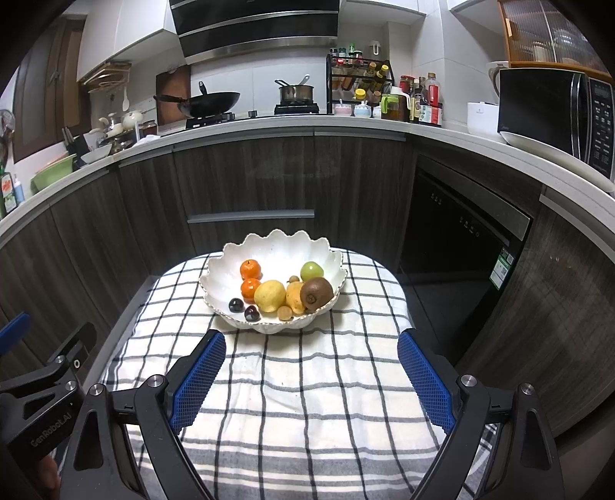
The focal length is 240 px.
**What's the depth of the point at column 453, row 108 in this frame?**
~69.7 centimetres.

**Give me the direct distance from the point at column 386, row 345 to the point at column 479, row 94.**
~109.2 centimetres.

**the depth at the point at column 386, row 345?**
~37.2 centimetres.

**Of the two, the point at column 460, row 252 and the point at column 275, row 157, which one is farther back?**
The point at column 275, row 157.

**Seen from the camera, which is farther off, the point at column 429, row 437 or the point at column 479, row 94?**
The point at column 479, row 94.

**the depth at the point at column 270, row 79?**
~105.6 centimetres.

